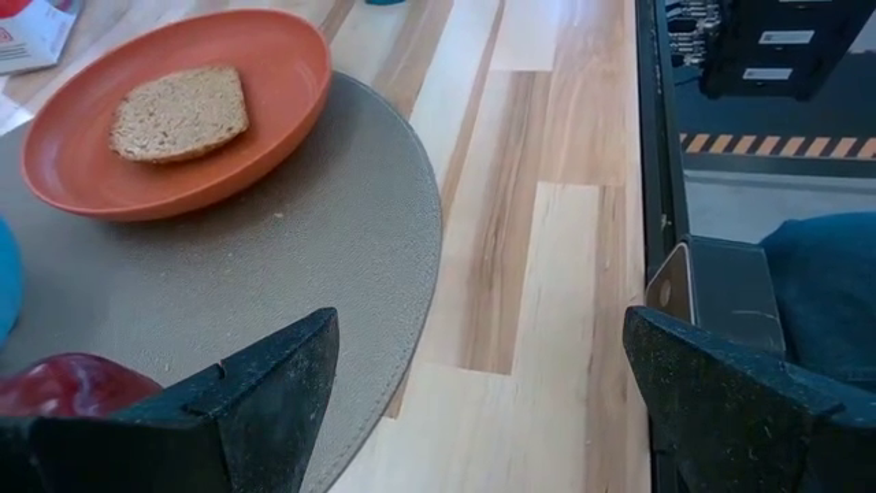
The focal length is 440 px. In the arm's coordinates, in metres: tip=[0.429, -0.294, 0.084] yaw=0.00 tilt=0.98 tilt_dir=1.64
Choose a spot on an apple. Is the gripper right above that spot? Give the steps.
Apple: at (62, 388)
Spot straight below the gripper: (487, 423)
Offset right in the image ~ -0.126 m
Offset up in the image ~ -0.006 m (measured parallel to the ground, though from here the point appears above the landing spot)
Image right, in the arm's axes = (cos(yaw), sin(yaw)) = (cos(0.00), sin(0.00)) = (1.000, 0.000)
Image up, in the arm's axes = (-sin(yaw), cos(yaw)) = (0.000, 1.000)
Move = offset right * image right + offset up * image up = -0.126 * (1.000, 0.000) + (-0.006) * (0.000, 1.000) = (-0.126, -0.006) m
Target = tip + move = (0.429, -0.294) + (-0.126, -0.006) = (0.303, -0.300) m
Length of the move = sqrt((-0.126)**2 + (-0.006)**2) = 0.126 m
Lined up (within 0.02 m)? 0.126 >= 0.02, so no
